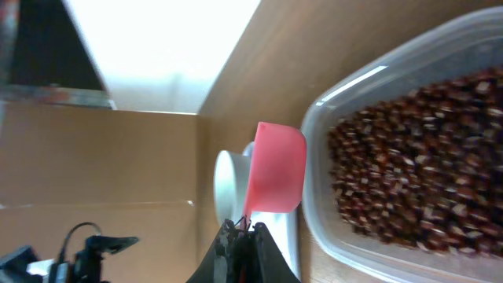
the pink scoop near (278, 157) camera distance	0.112 m
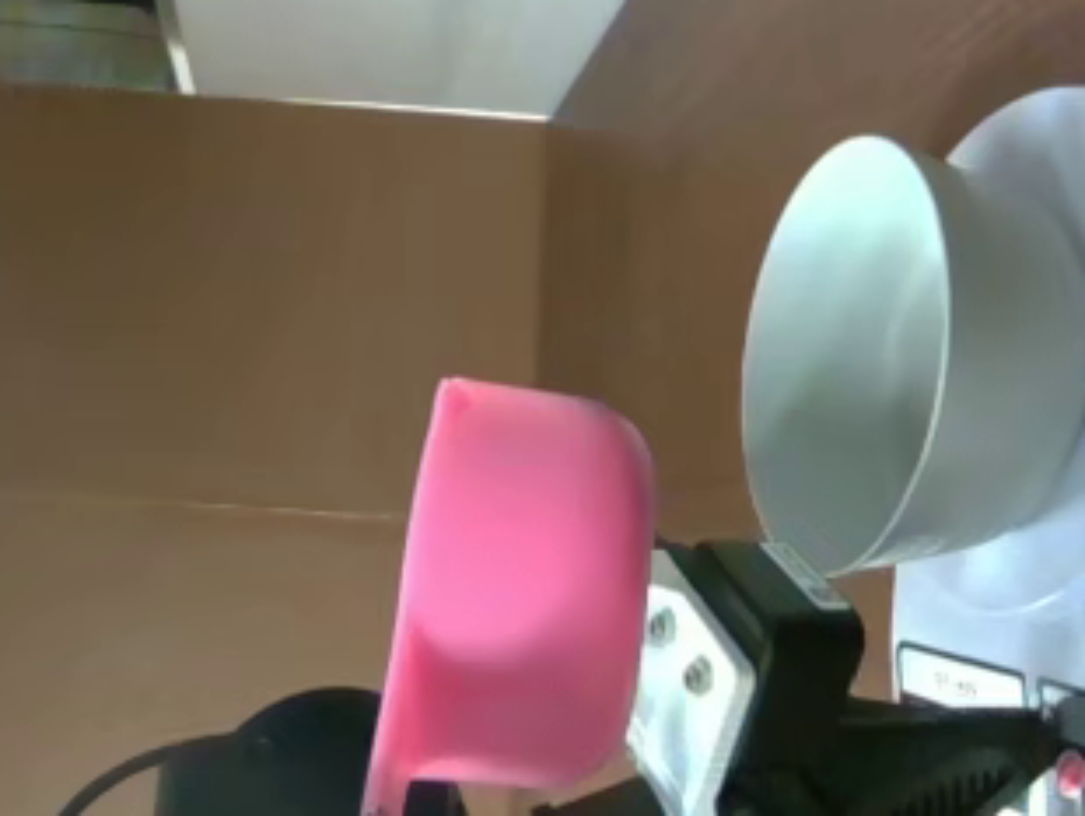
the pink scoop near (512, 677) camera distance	0.107 m
